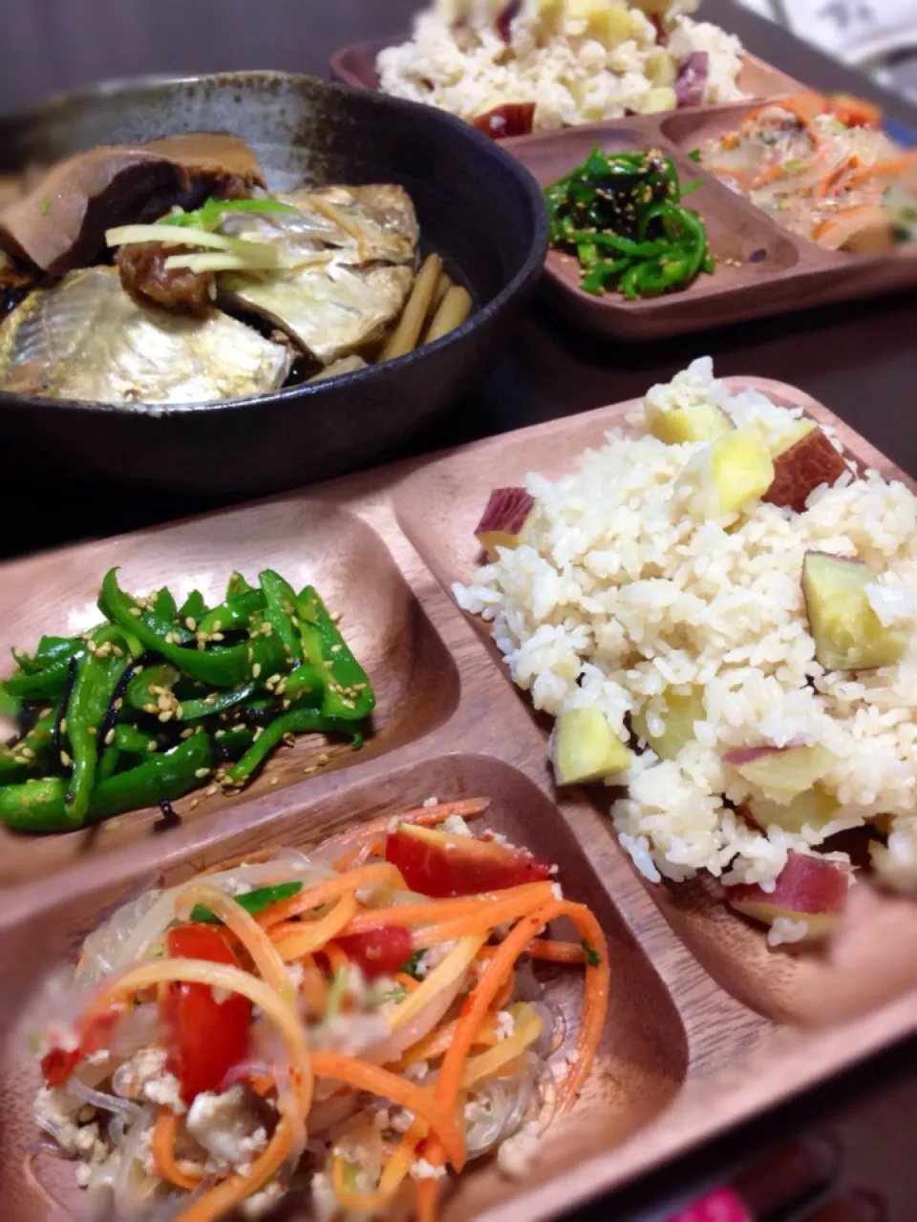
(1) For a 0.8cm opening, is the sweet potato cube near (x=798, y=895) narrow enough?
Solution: No.
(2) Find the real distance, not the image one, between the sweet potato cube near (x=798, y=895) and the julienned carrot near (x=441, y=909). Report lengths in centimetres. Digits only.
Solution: 7.8
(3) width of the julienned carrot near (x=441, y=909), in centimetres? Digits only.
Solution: 0.4
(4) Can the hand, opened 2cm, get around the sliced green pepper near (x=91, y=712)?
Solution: Yes.
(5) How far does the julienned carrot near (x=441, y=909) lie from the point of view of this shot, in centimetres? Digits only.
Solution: 26.0
